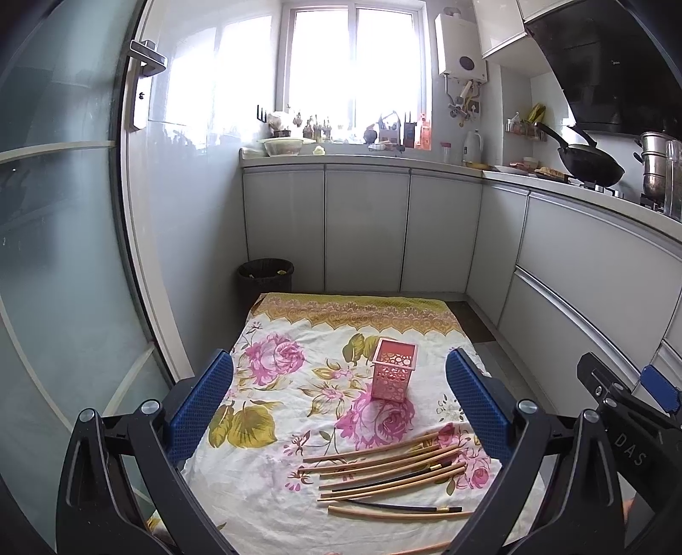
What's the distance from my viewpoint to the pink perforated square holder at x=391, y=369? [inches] 17.7 in
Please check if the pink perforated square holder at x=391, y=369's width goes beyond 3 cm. yes
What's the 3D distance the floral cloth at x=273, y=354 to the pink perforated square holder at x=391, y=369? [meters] 0.295 m
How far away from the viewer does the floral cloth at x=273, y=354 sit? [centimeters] 59.9 cm
